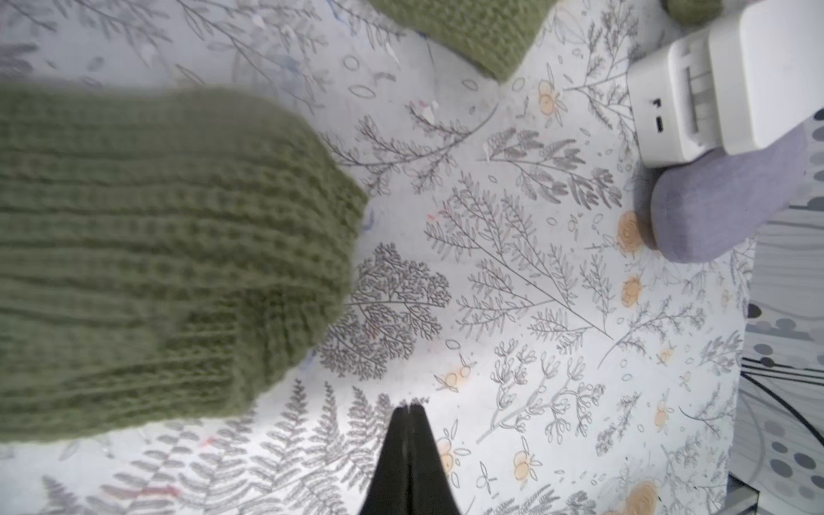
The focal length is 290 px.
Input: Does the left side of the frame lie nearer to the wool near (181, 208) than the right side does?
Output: Yes.
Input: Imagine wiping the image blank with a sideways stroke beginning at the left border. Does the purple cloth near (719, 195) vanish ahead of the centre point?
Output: No.
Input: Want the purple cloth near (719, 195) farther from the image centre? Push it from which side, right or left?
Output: Left.
